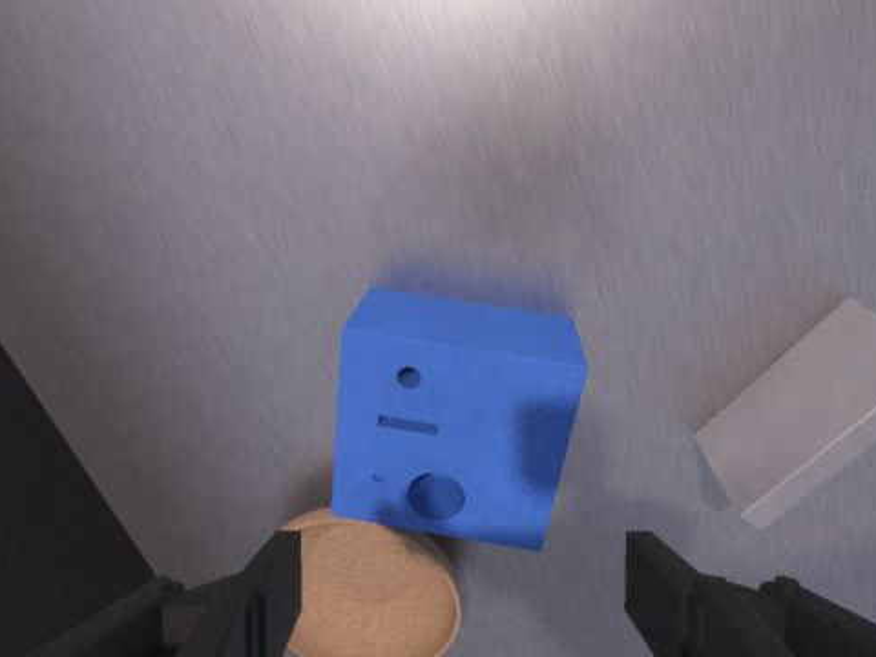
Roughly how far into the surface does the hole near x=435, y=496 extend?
0.04 meters
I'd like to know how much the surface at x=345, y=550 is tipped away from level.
0°
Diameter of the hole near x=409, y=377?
0.01 meters
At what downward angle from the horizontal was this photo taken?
67°
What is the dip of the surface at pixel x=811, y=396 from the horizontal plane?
90°
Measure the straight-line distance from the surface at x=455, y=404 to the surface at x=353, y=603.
0.23 meters
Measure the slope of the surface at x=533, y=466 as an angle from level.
0°
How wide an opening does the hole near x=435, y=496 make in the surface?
0.03 meters
